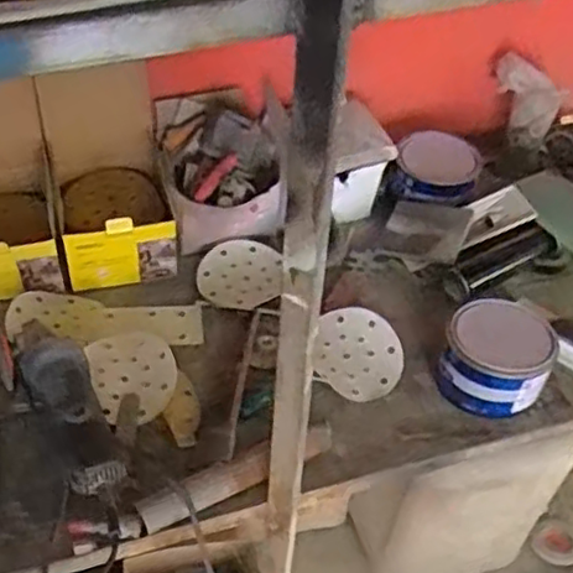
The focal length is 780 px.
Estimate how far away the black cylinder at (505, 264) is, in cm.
113.1
